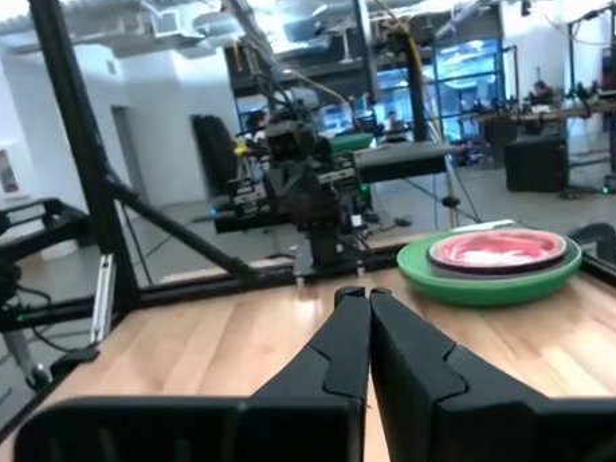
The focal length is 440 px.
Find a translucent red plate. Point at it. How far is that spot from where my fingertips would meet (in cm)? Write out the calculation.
Where the fingertips would meet: at (374, 306), depth ≈ 10.9 cm
Translucent red plate: at (497, 253), depth ≈ 61.5 cm
Ahead = object depth − fingertip depth = 61.5 − 10.9 = 50.6 cm
Right of the fingertips ≈ 22.4 cm
Down from the fingertips ≈ 1.1 cm
Straight-line distance = √(ahead² + right² + down²) = √(50.6² + 22.4² + 1.1²) = 55.3 cm
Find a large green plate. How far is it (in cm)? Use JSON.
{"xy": [473, 293], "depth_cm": 53.1}
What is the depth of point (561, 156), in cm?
453.7
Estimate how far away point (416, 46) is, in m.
1.440
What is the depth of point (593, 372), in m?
0.402
